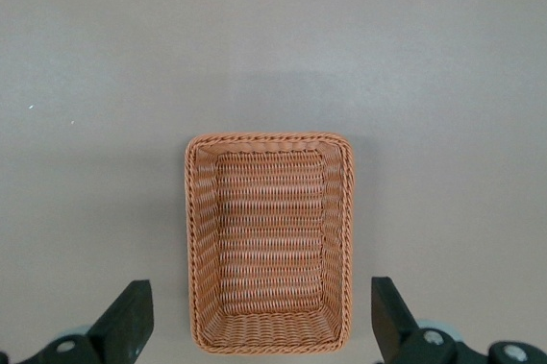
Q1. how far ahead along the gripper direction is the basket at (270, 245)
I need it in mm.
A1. 424

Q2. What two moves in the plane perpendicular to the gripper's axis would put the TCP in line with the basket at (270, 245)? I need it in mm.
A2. 12 to the left, then 146 down

